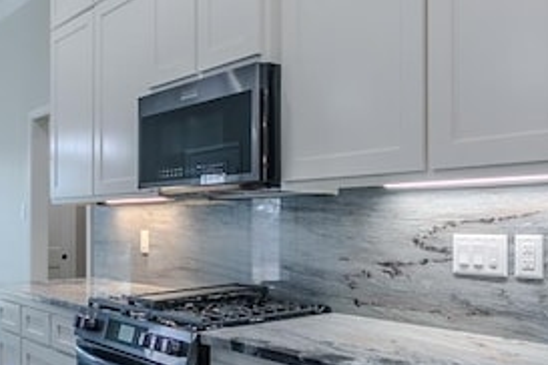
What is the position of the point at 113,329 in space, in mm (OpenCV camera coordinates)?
(-601, 551, 2240)

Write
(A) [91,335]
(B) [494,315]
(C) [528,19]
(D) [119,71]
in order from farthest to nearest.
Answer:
(D) [119,71] → (A) [91,335] → (B) [494,315] → (C) [528,19]

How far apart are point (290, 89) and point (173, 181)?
65 cm

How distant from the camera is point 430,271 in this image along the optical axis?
2004 millimetres

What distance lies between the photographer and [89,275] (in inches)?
147

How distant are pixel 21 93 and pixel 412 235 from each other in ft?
12.3

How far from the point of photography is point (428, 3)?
170 cm

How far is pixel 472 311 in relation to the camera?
6.20ft

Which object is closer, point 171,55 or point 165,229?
point 171,55

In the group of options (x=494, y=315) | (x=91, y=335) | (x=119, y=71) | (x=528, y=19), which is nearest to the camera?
(x=528, y=19)

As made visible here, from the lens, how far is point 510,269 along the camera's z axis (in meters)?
1.82

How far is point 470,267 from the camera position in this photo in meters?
1.90

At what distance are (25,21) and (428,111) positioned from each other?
4.01 m

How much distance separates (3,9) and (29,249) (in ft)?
6.65

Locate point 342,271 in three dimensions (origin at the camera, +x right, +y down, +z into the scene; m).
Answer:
(0.24, 0.33, 2.26)

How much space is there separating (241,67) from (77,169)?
4.86ft

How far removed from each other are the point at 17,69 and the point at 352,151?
3843mm

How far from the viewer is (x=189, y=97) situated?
238cm

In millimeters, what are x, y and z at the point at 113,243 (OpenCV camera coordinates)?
(-957, 367, 3594)

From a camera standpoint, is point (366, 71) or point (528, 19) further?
point (366, 71)

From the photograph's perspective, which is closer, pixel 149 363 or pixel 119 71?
pixel 149 363

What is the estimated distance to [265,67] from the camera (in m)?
2.10

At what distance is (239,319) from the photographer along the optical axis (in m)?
2.01
